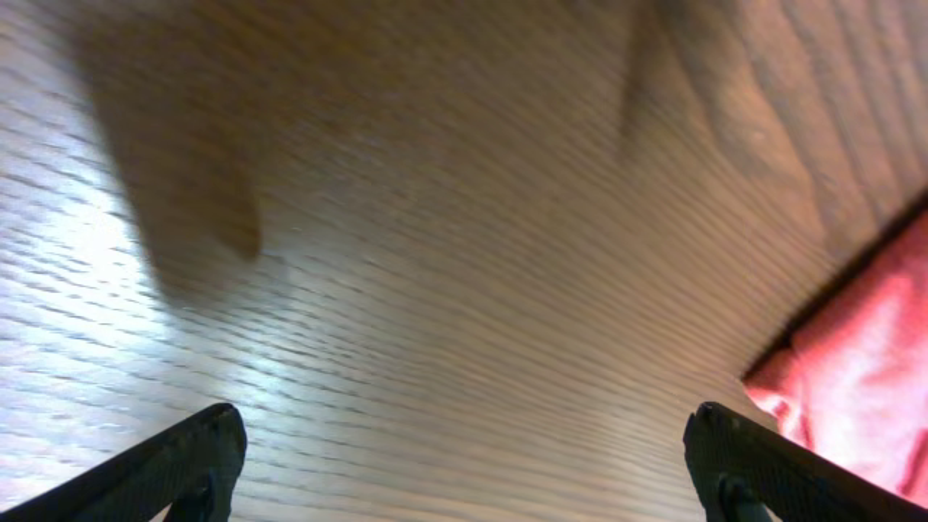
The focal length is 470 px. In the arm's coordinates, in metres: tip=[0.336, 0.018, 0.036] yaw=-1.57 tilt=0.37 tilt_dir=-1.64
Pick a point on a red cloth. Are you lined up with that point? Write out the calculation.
Red cloth: pixel (838, 386)
Where the gripper would land: (403, 304)
Gap right in the image: about 0.187 m
Gap up in the image: about -0.069 m
Image right, in the arm's axes = (cos(yaw), sin(yaw)) = (cos(-1.57), sin(-1.57)) = (0.001, -1.000)
Image up, in the arm's axes = (-sin(yaw), cos(yaw)) = (1.000, 0.001)
Move = gap right * image right + gap up * image up = 0.187 * (0.001, -1.000) + (-0.069) * (1.000, 0.001) = (-0.069, -0.187) m
New position = tip + move = (0.336, 0.018) + (-0.069, -0.187) = (0.267, -0.169) m
Length of the move = sqrt((-0.069)^2 + (-0.187)^2) = 0.199 m
Lined up (within 0.02 m)? 0.199 >= 0.02, so no
